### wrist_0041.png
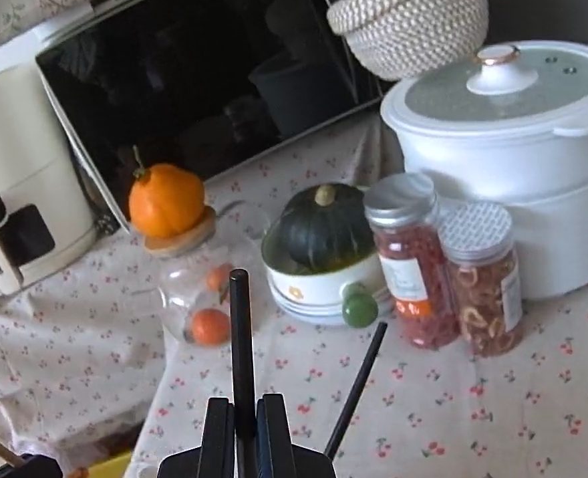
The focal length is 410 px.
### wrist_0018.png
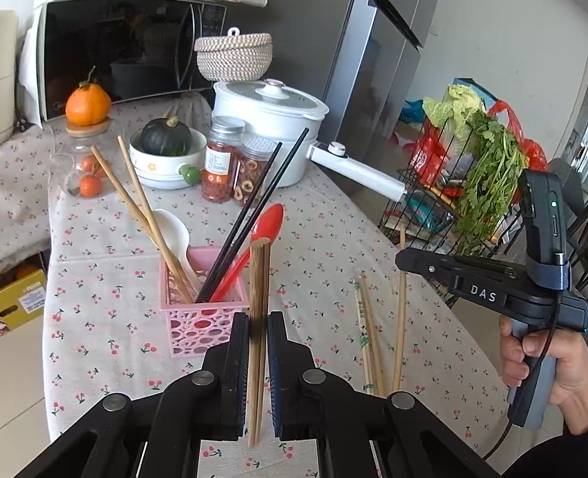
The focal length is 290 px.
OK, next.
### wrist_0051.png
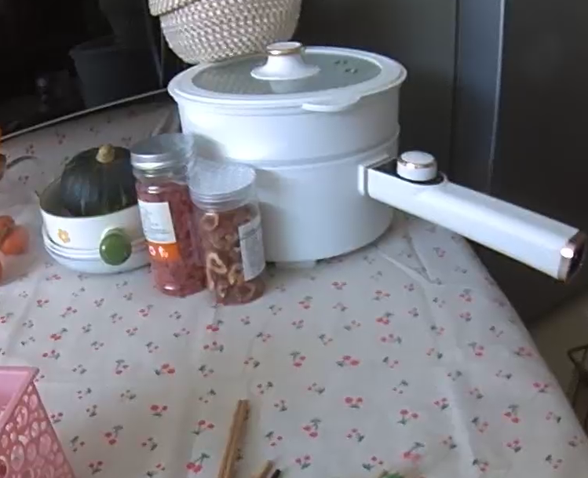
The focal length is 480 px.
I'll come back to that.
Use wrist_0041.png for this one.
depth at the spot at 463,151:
36 centimetres.
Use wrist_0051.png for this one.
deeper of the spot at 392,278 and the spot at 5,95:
The spot at 5,95.
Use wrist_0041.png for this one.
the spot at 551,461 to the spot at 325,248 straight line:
28 centimetres.
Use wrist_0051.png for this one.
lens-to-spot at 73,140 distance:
77 centimetres.
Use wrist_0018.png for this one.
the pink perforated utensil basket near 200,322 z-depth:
24 centimetres.
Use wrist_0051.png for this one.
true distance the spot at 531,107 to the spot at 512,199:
13 centimetres.
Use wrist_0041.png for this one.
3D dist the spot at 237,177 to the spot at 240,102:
10 centimetres.
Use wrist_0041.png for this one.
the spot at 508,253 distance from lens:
35 centimetres.
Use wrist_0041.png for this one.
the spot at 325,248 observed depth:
47 centimetres.
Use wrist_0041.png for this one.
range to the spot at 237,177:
66 centimetres.
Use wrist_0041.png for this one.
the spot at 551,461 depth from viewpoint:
29 centimetres.
